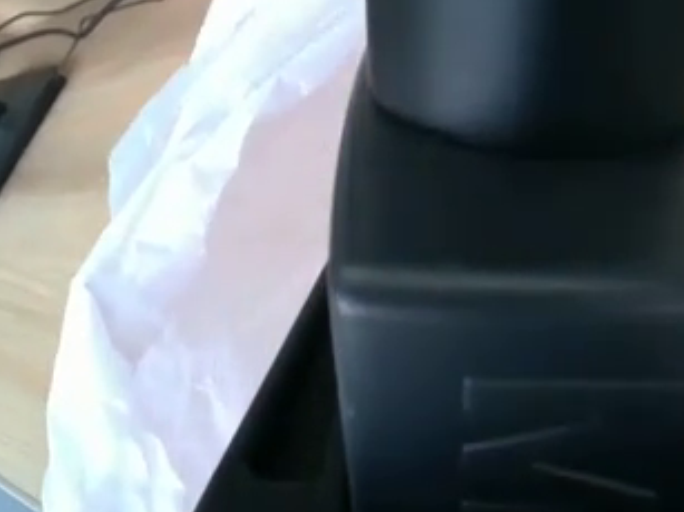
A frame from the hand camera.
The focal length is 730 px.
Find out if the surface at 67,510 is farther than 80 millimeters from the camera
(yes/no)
yes
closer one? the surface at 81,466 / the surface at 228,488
It looks like the surface at 228,488 is nearer.
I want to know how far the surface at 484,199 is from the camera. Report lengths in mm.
Estimated at 59 millimeters.
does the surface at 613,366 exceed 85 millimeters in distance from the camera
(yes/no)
no
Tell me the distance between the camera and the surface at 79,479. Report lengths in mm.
Roughly 163 millimeters from the viewpoint.
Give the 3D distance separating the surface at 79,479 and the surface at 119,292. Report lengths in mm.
Looks like 41 millimeters.
